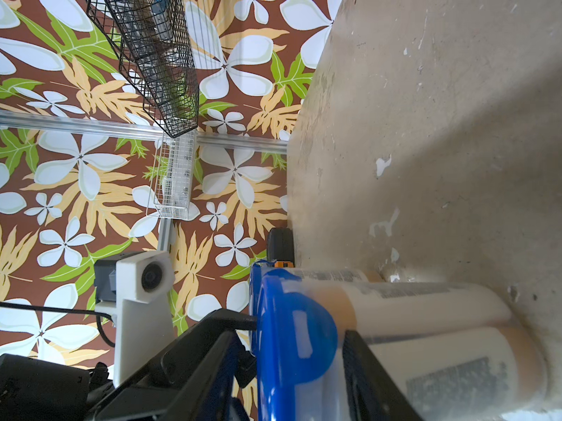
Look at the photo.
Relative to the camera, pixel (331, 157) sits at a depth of 43.7 centimetres.
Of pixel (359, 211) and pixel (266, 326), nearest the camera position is pixel (266, 326).
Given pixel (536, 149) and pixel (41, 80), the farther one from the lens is pixel (41, 80).
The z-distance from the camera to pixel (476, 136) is 16.4 centimetres.
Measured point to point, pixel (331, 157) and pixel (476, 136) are 28.0 centimetres apart.
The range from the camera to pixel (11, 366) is 17.1 centimetres.
